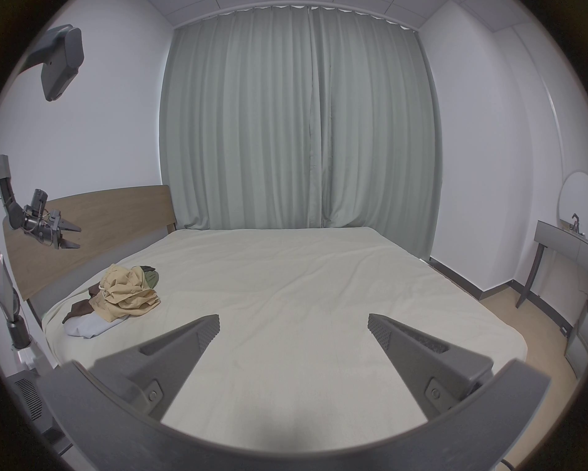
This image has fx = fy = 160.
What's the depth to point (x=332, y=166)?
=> 133.2 centimeters
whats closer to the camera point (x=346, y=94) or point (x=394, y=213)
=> Point (x=346, y=94)
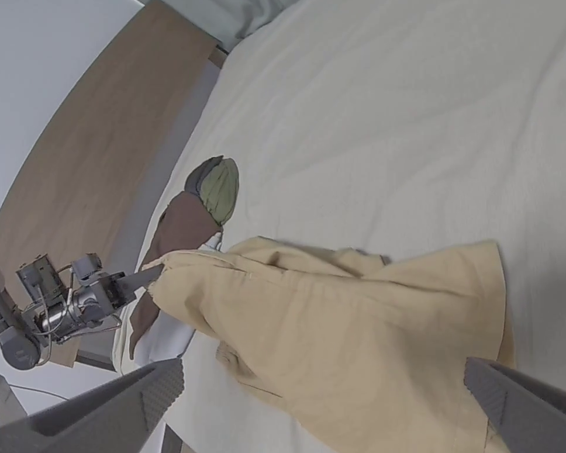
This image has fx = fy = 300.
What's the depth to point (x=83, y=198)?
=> 95.4 centimeters
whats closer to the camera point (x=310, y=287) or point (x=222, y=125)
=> Point (x=310, y=287)
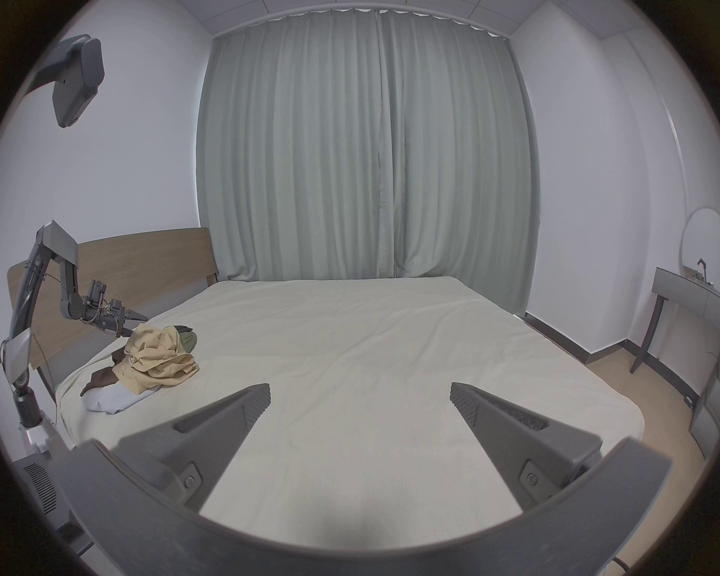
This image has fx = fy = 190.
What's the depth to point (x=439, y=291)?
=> 114.0 centimeters
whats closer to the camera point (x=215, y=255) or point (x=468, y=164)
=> Point (x=468, y=164)
